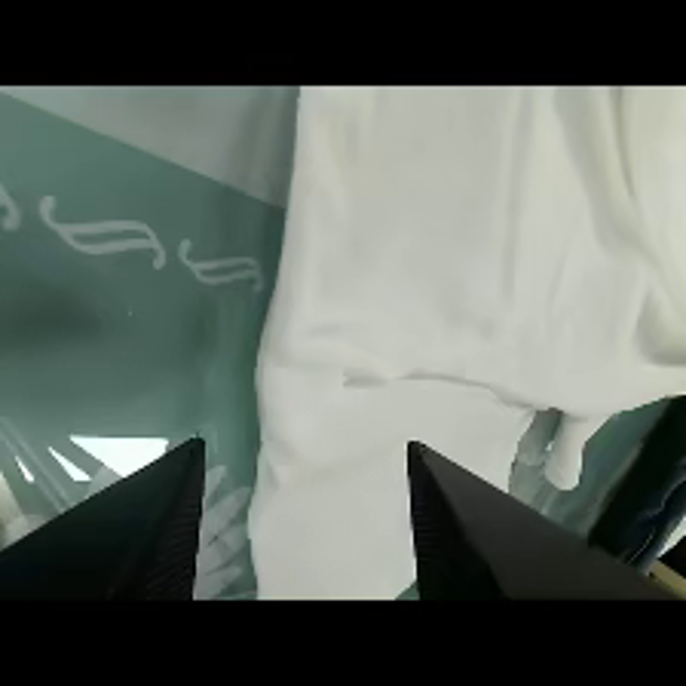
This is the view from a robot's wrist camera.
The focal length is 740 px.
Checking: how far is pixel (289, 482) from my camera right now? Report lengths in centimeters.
About 25.2 cm.
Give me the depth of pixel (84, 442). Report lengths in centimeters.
About 17.8 cm.
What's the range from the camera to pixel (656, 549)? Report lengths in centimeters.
About 73.0 cm.
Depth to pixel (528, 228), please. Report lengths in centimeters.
About 29.2 cm.
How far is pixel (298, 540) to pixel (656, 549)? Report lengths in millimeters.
About 579 mm.
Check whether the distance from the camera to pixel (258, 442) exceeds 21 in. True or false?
False.
